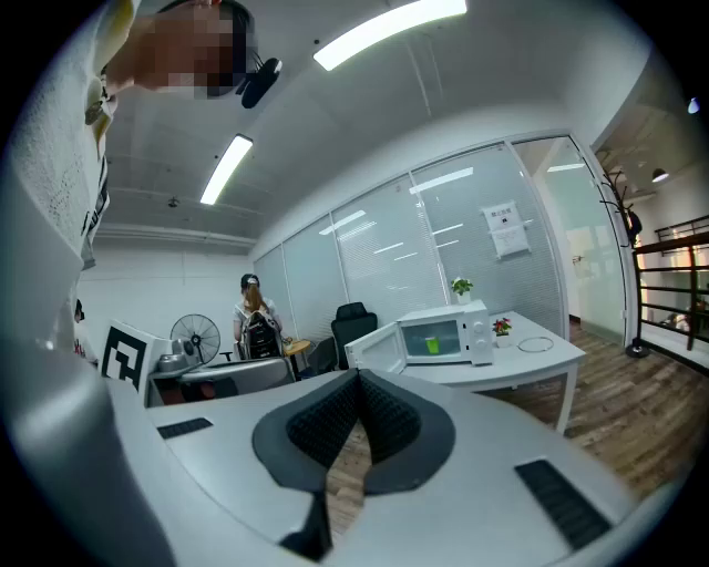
- Depth estimate for the point at (423, 203), please.
[a] 1.59 m
[b] 2.59 m
- a
- Could you estimate how far the point at (383, 311) is from the camera?
[a] 0.92 m
[b] 0.46 m
[c] 1.87 m
- c
- What's the z-distance of the point at (443, 297) from the camera?
[a] 1.02 m
[b] 1.54 m
- b
- Is it the point at (233, 257) or the point at (312, 238) that's farther from the camera?
[a] the point at (312, 238)
[b] the point at (233, 257)
- b
- Where along the depth axis is the point at (308, 274), counting from the camera?
[a] 0.93 m
[b] 3.99 m
[c] 2.46 m
[d] 1.51 m
- c
